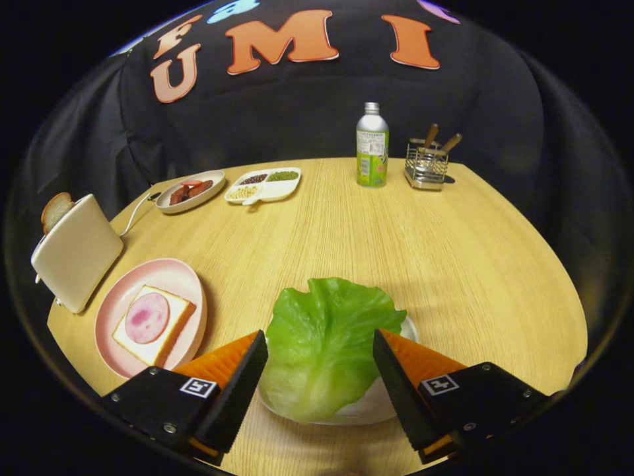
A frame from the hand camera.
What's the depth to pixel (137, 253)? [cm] The estimated depth of pixel (137, 253) from the camera is 34.1 cm.
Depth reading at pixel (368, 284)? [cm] From the lens, pixel (368, 284) is about 23.6 cm away.
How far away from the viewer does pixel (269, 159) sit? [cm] From the viewpoint of this photo, pixel (269, 159) is 73.0 cm away.
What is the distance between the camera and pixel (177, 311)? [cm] The range from the camera to pixel (177, 311) is 19.1 cm.
